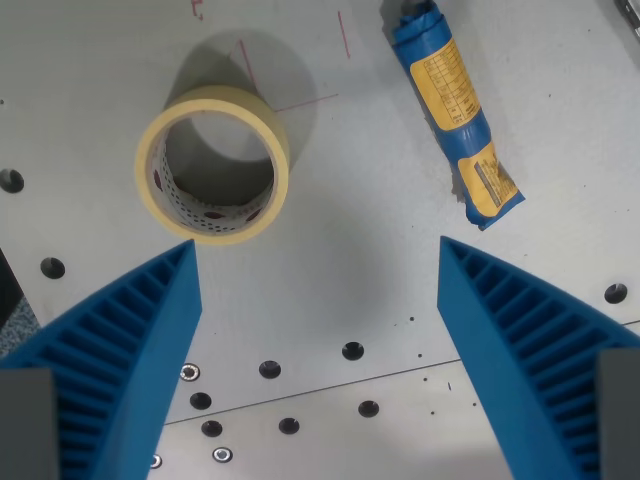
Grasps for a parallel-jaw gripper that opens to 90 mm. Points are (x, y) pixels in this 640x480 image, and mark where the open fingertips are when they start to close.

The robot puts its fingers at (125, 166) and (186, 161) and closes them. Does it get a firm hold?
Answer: Yes

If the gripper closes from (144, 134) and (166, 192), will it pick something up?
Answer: No

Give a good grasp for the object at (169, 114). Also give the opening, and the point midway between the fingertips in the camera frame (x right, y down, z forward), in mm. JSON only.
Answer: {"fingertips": [[252, 180], [296, 202]], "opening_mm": 34, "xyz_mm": [-33, -37, 410]}

